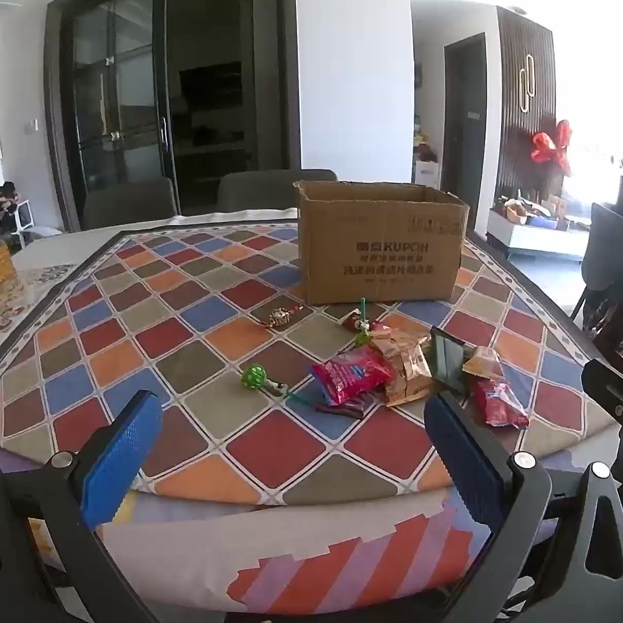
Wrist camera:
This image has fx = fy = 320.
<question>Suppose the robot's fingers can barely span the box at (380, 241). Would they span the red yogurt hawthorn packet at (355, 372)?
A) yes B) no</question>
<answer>A)</answer>
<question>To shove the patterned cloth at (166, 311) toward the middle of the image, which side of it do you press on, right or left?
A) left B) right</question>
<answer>A)</answer>
